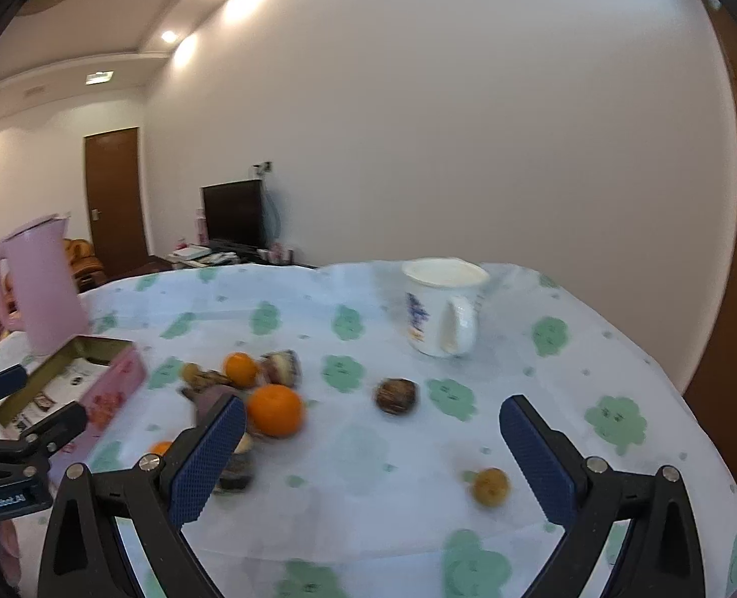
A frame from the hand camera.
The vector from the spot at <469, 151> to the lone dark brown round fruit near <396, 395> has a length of 114.6 centimeters.
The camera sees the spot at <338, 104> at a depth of 135.4 centimeters.
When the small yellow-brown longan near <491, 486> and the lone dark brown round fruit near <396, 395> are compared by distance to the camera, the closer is the small yellow-brown longan.
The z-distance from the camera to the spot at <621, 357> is 23.6 centimeters.
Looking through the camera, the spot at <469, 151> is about 110.0 centimeters away.
